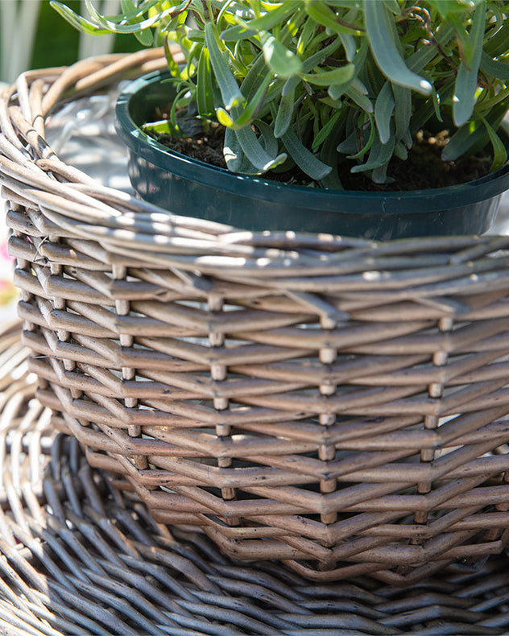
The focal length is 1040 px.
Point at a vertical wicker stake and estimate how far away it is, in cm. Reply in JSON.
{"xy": [328, 421], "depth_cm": 43.8}
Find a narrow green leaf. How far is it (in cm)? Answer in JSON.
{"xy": [222, 71], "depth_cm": 45.6}
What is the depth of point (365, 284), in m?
0.41
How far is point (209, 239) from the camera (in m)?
0.42
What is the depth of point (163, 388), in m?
0.45
